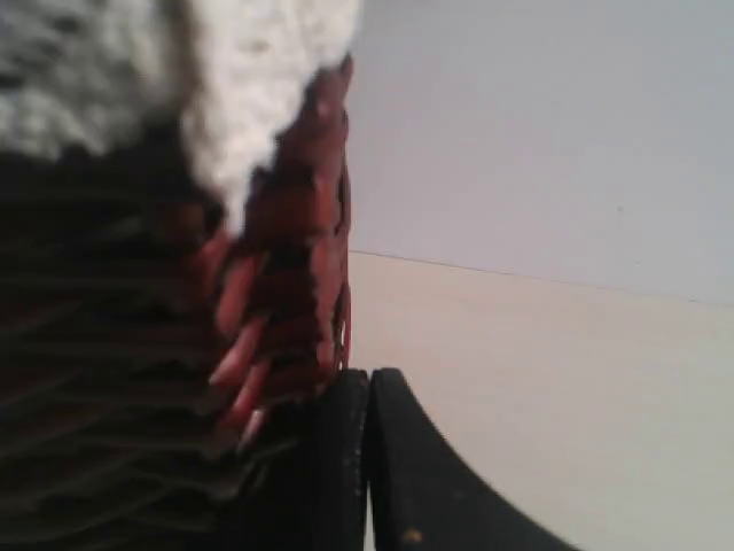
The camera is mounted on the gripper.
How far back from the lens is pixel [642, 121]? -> The camera sees pixel [642, 121] at a depth of 35.6 centimetres.
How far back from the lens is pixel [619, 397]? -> The camera sees pixel [619, 397] at a depth of 37.8 centimetres.
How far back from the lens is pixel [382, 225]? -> The camera sees pixel [382, 225] at a depth of 44.3 centimetres.
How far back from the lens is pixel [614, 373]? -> The camera sees pixel [614, 373] at a depth of 39.0 centimetres.
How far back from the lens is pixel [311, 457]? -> The camera sees pixel [311, 457] at a depth of 8.2 centimetres.
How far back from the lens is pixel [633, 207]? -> The camera sees pixel [633, 207] at a depth of 40.4 centimetres.
